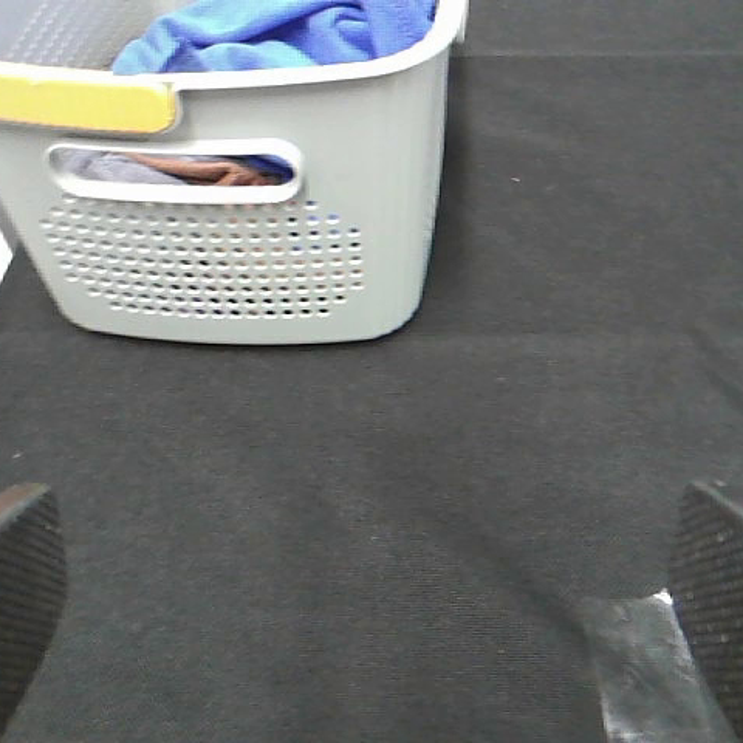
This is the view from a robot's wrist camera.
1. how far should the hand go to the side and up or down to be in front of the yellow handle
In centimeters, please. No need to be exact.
left 14 centimeters, then up 5 centimeters
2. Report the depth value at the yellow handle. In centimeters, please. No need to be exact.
roughly 33 centimeters
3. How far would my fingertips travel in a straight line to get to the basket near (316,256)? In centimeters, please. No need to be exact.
roughly 30 centimeters
